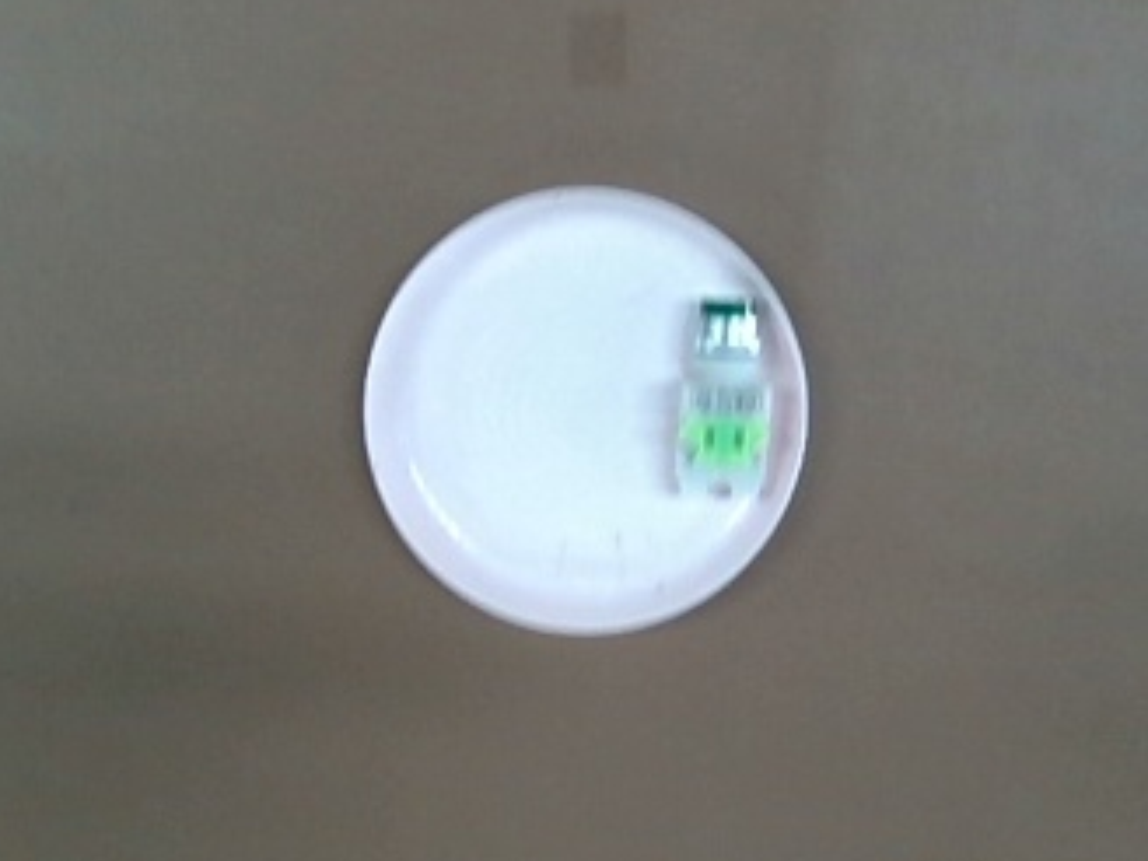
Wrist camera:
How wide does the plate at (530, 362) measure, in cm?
Somewhere near 18.5 centimetres.
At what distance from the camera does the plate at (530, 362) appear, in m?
0.578 metres, roughly.
